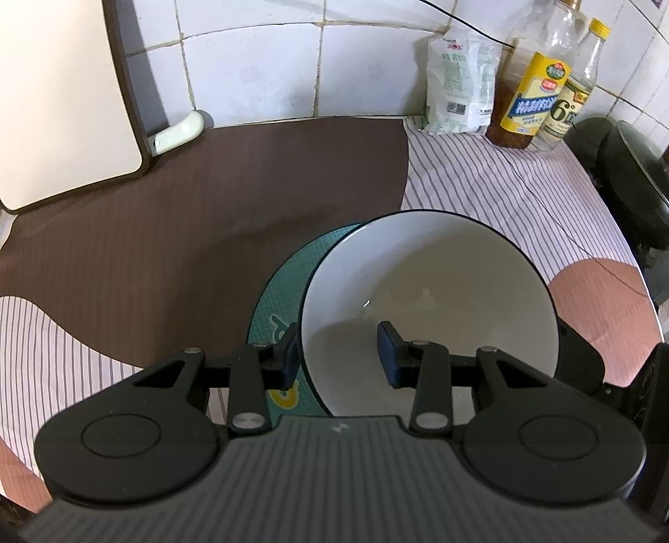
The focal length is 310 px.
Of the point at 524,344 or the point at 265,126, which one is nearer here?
the point at 524,344

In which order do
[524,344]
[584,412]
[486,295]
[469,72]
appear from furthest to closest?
[469,72]
[486,295]
[524,344]
[584,412]

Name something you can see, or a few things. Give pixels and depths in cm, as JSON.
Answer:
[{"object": "teal plate", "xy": [276, 301], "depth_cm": 20.0}]

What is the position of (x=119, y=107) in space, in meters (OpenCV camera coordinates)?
(-0.220, -0.152, 0.230)

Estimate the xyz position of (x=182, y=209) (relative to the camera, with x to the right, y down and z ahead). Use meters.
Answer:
(-0.156, -0.049, 0.282)

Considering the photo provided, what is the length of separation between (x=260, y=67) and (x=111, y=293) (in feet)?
0.939

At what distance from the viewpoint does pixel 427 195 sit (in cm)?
32.4

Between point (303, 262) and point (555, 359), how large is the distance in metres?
0.165

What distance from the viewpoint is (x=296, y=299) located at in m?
0.201

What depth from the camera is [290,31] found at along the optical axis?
0.885ft

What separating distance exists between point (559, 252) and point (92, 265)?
518 millimetres

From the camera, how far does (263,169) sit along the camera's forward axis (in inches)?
12.50

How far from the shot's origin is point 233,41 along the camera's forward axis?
263mm

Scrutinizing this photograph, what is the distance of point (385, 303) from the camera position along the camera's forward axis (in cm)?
16.1

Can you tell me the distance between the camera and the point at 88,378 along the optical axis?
0.191 meters

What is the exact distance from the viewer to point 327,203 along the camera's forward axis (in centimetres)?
30.3

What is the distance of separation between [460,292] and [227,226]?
0.692 ft

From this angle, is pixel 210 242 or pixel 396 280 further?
pixel 210 242
